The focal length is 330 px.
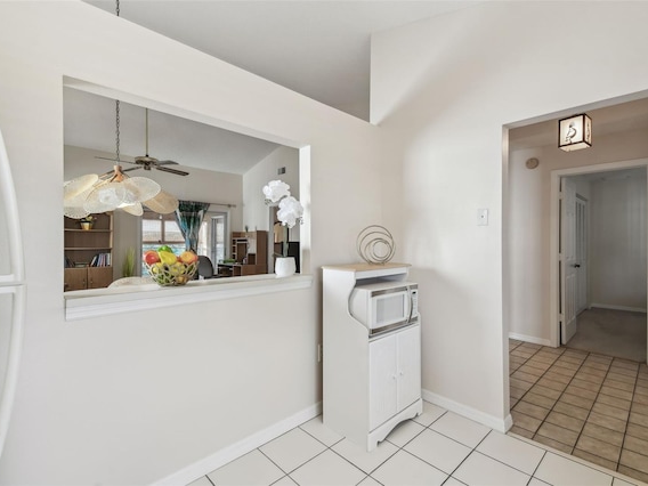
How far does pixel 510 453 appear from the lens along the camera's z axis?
1.97 metres

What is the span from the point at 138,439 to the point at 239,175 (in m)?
6.66

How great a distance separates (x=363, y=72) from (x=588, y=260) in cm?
548

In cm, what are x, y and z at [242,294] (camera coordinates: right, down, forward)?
(-49, 32, 204)

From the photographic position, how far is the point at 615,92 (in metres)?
1.79

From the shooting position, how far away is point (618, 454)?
1.92 meters

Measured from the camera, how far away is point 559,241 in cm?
374

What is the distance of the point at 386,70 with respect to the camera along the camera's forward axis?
2925mm

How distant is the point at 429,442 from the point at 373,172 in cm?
206

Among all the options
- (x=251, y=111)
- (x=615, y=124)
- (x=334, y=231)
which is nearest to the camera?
(x=251, y=111)

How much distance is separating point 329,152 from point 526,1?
161cm

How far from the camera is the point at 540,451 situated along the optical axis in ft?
6.50

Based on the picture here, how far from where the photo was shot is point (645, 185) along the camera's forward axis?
542 centimetres

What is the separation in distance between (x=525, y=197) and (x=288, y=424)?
372 cm

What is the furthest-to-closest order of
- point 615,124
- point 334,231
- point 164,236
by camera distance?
1. point 164,236
2. point 615,124
3. point 334,231

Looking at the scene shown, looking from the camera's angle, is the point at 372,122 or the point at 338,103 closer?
the point at 372,122

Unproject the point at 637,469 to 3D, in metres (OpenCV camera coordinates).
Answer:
(1.77, 1.28, 1.80)

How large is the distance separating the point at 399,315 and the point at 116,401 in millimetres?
1653

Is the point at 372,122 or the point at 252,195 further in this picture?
the point at 252,195

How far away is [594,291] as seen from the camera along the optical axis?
19.9 feet

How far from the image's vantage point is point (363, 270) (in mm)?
2185

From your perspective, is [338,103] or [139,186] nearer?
[139,186]

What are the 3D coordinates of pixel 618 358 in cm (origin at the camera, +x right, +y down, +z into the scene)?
(317, 124, 342)
